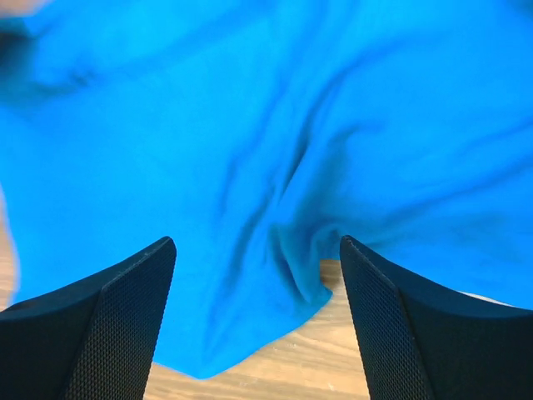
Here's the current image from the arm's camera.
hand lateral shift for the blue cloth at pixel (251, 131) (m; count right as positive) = -0.005
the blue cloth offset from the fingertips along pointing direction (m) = 0.094
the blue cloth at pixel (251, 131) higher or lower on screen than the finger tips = higher
